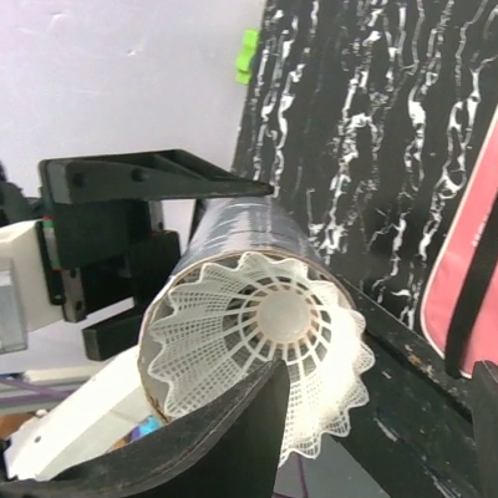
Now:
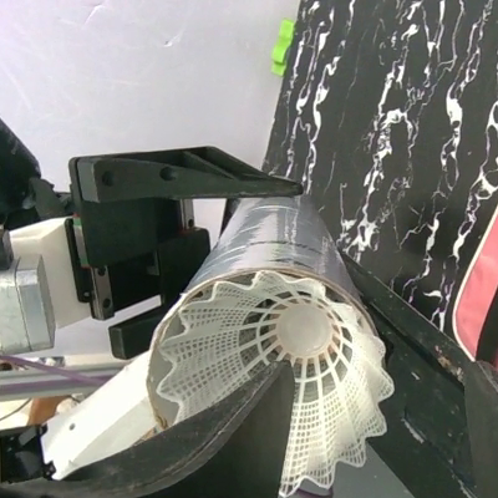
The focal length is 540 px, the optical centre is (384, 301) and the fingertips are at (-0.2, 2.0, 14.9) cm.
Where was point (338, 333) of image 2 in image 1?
[317, 317]
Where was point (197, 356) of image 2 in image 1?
[184, 339]
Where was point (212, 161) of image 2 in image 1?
[181, 163]
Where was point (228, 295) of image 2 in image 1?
[213, 279]
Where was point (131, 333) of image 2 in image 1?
[105, 334]
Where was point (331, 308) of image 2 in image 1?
[311, 291]
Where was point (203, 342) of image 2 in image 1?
[189, 326]
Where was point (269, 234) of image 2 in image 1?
[247, 225]
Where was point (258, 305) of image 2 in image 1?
[240, 291]
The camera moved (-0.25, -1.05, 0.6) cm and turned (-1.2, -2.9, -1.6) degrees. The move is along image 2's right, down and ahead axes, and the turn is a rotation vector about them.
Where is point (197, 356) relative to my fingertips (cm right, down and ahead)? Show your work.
Match in image 1: (184, 339)
Lens distortion: small
Without the rotation = (184, 339) rotated by (1.2, 2.9, 1.6) degrees = (214, 322)
Disparity in y = 322 - 356 = -34 px
Pixels from centre = 322 - 301 = 21 px
Depth = (focal length * move down - pixels from centre * move ahead) / disparity = (540 * (-1.05) - 21 * 0.6) / (-34) = (-567 - 12.6) / (-34) = -579.6 / (-34) = 17.0 cm
Right of the camera = (x - centre x) * depth / focal length = (197 - 384) * 17.0 / 540 = -5.9 cm
Down from the camera = (y - centre y) * depth / focal length = (356 - 301) * 17.0 / 540 = 1.7 cm
Offset = (right, down, depth) - fingertips = (-5.9, 1.7, 17.0) - (-0.2, 2.0, 14.9) = (-5.7, -0.3, 2.1) cm
Would closing now pinch that exact spot? no
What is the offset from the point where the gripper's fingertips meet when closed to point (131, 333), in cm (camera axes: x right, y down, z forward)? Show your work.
Match in image 1: (105, 334)
Lens distortion: small
Without the rotation = (105, 334) rotated by (1.2, 2.9, 1.6) degrees = (138, 315)
Disparity in y = 315 - 333 = -18 px
Pixels from centre = 315 - 301 = 14 px
Depth = (focal length * move down - pixels from centre * move ahead) / disparity = (540 * (-1.05) - 14 * 0.6) / (-18) = (-567 - 8.4) / (-18) = -575.4 / (-18) = 32.0 cm
Right of the camera = (x - centre x) * depth / focal length = (131 - 384) * 32.0 / 540 = -15.0 cm
Down from the camera = (y - centre y) * depth / focal length = (333 - 301) * 32.0 / 540 = 1.9 cm
Offset = (right, down, depth) - fingertips = (-15.0, 1.9, 32.0) - (-0.2, 2.0, 14.9) = (-14.8, -0.1, 17.1) cm
Would closing now pinch that exact spot? no
